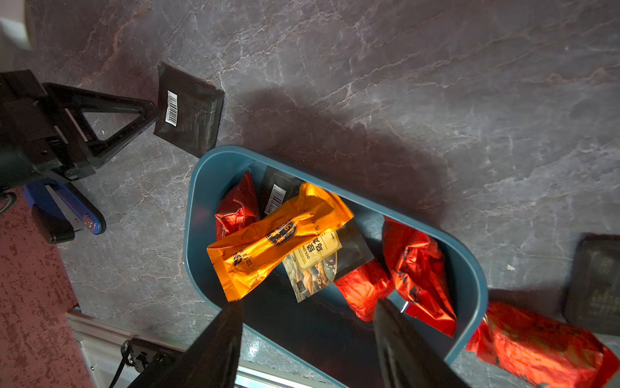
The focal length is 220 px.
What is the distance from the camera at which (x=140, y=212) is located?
0.33 metres

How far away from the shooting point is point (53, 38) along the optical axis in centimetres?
30.5

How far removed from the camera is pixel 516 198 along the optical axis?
0.18m

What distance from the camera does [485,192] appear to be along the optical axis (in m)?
0.18

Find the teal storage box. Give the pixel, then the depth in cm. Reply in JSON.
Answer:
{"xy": [198, 187], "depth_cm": 20.2}

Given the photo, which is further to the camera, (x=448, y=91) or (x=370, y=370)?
(x=370, y=370)

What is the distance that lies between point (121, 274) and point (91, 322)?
20.6cm

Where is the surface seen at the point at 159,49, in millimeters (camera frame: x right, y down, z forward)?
(-171, -153, 253)

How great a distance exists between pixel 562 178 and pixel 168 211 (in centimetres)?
42.3

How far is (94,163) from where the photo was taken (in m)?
0.20

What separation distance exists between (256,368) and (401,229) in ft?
1.02

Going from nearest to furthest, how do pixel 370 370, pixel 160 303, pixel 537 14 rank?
pixel 537 14 → pixel 370 370 → pixel 160 303

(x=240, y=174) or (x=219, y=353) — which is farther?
(x=240, y=174)

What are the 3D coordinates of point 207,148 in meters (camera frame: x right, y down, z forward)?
(-0.119, -0.047, 0.264)

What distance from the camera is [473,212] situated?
192mm

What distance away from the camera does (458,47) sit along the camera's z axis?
168 mm

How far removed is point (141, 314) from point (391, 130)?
0.51 metres

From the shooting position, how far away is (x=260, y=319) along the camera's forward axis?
233mm
